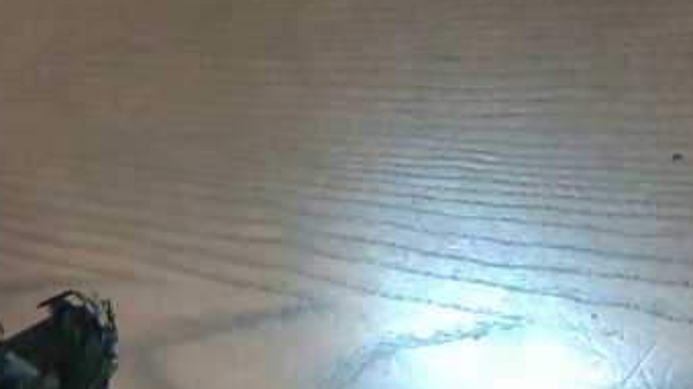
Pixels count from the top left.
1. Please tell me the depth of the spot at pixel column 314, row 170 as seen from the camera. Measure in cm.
roughly 27.5 centimetres
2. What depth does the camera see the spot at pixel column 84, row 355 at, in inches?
roughly 3.8 inches
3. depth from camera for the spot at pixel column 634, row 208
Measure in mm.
roughly 231 millimetres
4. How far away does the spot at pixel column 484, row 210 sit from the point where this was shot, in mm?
roughly 252 millimetres
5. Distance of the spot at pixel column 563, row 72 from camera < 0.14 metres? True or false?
false
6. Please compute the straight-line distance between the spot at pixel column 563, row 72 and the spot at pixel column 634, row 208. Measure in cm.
roughly 5.6 centimetres
